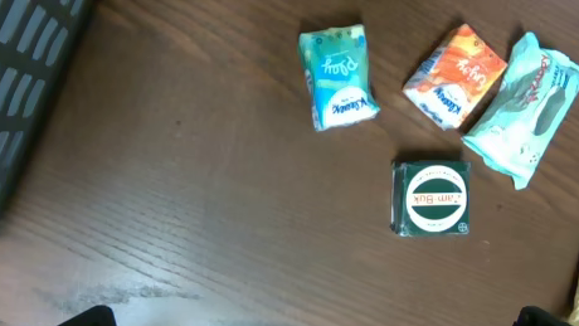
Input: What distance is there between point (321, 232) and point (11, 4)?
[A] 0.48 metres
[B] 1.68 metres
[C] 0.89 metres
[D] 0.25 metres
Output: D
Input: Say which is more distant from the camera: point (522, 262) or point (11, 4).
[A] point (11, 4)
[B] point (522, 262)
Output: B
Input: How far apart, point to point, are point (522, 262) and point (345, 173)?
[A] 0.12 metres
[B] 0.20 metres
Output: B
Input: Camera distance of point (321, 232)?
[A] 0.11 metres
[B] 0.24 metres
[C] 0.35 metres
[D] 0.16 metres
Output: C
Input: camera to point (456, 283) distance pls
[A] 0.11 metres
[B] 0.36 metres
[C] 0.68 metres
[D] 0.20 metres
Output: B
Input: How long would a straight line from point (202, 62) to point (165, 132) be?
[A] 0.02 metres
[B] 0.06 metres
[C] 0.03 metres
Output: B
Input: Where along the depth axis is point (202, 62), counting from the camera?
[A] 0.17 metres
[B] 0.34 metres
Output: B
